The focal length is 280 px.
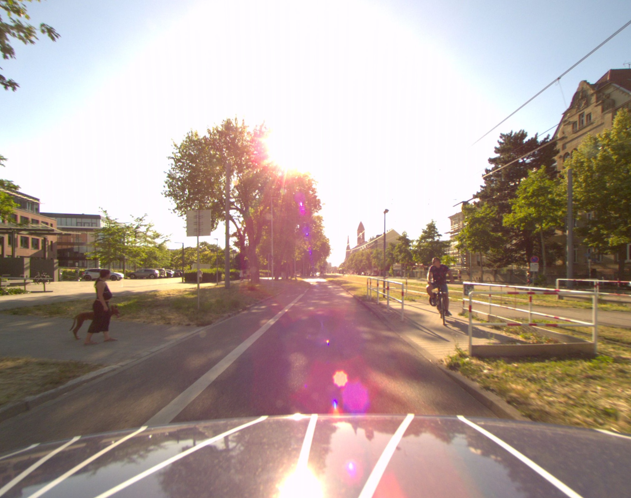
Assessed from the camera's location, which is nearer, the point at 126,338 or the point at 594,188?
the point at 126,338

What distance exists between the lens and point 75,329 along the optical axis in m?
7.80

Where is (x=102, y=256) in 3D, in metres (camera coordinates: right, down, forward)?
(-34.82, 1.38, 46.38)

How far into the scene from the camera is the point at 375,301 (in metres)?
13.7

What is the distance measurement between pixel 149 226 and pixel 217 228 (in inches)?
1294

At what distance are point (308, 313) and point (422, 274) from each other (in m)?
63.5

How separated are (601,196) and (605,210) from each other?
3532mm

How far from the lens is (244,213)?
31.3m

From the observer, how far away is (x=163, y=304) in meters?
13.3

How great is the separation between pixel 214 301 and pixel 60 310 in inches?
244

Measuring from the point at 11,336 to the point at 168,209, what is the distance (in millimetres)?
23246

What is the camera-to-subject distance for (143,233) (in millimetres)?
57501

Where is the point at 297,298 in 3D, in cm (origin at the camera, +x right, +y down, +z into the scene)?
(-119, 328, 1829)

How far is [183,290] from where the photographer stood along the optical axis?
20443 millimetres

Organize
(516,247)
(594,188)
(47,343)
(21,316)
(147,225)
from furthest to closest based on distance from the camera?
(147,225) → (516,247) → (594,188) → (21,316) → (47,343)

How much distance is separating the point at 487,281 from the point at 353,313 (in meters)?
31.4

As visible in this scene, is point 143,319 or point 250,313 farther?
point 250,313

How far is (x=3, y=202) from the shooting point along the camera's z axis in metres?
11.9

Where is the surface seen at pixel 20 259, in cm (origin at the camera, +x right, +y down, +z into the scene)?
(-2702, 104, 2593)

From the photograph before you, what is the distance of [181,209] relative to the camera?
1122 inches

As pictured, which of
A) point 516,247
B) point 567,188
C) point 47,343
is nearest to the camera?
point 47,343

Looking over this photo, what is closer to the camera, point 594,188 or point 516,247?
point 594,188

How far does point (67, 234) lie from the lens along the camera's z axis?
30296mm
